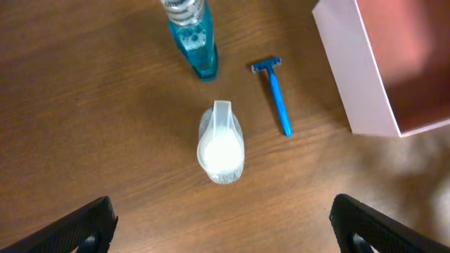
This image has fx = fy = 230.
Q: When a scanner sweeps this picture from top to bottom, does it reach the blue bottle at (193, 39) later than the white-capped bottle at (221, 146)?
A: no
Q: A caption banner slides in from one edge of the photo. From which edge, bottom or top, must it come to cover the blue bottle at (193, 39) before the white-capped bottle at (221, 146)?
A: top
